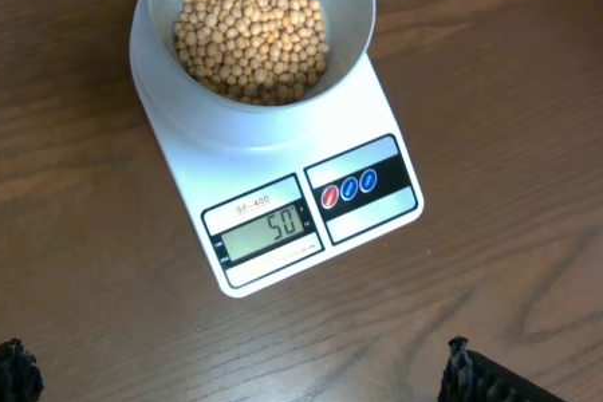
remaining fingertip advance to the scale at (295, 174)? 19.9 centimetres
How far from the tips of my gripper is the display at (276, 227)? 19.4 centimetres
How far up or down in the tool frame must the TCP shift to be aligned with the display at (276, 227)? down 5.8 centimetres
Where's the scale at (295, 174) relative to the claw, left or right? right
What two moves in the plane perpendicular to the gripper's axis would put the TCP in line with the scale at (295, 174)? right 3.4 centimetres / down 2.7 centimetres
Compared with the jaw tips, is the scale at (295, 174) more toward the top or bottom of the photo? top
